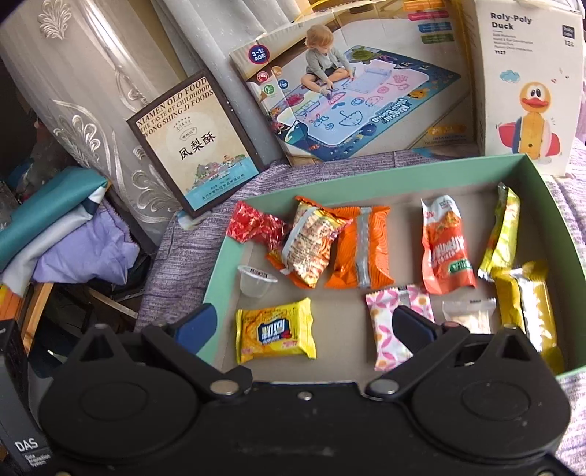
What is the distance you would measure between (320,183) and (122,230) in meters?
0.32

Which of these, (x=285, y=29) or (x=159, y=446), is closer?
(x=159, y=446)

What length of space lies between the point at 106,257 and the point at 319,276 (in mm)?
300

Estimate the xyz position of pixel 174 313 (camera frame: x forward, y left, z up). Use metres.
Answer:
(0.341, 0.181, -0.101)

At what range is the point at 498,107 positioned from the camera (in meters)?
0.22

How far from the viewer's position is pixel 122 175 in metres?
0.42

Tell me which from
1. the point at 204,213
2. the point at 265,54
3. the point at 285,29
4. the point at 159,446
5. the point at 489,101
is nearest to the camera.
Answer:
the point at 159,446

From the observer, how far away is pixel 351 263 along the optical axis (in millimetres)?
275

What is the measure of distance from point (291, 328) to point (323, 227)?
0.11 m

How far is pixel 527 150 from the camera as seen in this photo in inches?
9.63

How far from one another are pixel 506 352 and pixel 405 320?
0.05 metres

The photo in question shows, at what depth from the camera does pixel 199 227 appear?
1.402 ft

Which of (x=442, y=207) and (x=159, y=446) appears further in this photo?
(x=442, y=207)

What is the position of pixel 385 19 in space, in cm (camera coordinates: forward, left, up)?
(23.7, -9.9, 26.9)

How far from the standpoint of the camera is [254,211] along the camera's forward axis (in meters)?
0.37

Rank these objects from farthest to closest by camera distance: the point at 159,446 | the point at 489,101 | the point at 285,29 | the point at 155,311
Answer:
the point at 155,311 → the point at 285,29 → the point at 489,101 → the point at 159,446

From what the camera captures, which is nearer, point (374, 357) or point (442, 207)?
point (374, 357)

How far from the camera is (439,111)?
0.32 metres

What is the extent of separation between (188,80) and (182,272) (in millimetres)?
316

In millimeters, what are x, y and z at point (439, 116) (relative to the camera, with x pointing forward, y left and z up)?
(325, -194, 177)

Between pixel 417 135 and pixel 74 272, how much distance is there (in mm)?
555

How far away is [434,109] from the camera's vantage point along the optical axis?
31.8 cm

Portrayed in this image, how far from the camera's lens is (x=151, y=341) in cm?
7.1
